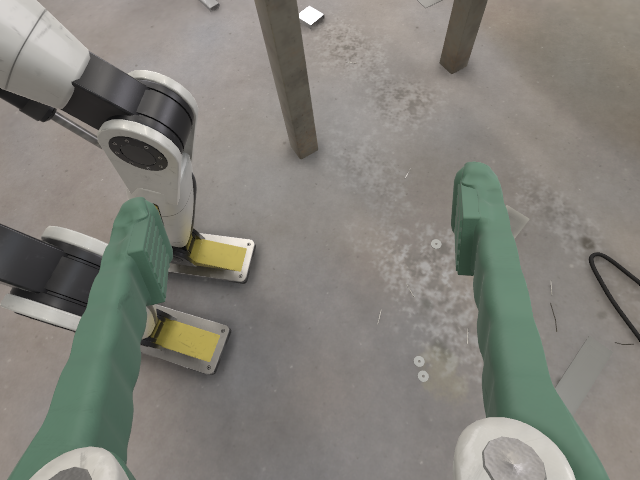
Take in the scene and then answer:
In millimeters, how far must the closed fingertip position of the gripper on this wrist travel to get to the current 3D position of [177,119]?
359

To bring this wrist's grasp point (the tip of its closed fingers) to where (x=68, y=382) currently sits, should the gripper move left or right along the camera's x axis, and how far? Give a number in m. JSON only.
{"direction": "left", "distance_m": 0.053}

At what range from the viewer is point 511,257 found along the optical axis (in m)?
0.115

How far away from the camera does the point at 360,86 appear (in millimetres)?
1137

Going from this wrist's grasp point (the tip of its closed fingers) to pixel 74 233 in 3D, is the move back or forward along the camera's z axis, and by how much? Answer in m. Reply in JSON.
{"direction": "forward", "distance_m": 0.208}

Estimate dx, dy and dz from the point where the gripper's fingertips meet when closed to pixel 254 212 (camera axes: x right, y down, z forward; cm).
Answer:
(-15.9, -5.7, 82.7)

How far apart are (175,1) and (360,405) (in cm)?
139.6

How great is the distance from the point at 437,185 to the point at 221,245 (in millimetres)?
546

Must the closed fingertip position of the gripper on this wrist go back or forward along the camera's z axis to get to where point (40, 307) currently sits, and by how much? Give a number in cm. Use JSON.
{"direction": "forward", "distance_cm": 18.2}

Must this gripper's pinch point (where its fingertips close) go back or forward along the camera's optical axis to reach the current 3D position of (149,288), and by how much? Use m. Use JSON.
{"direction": "back", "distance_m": 0.028}

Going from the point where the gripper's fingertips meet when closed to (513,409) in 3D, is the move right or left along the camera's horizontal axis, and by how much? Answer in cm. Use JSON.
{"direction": "right", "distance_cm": 4.3}

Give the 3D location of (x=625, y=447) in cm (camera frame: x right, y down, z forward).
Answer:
(56.6, 38.5, 73.8)

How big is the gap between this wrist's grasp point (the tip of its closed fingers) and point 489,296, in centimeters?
9.2

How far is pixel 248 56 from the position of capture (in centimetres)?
122.2

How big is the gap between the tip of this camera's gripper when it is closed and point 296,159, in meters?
0.904

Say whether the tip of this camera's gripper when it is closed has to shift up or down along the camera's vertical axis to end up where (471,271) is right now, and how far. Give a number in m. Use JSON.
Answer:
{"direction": "down", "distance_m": 0.024}

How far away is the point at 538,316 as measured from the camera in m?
0.844

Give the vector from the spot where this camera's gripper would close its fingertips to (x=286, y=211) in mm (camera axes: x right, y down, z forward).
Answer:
(-78, -59, 820)

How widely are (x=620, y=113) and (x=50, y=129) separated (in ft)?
5.171

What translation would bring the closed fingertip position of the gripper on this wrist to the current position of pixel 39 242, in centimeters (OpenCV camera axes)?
(-25.3, 1.5, 19.1)
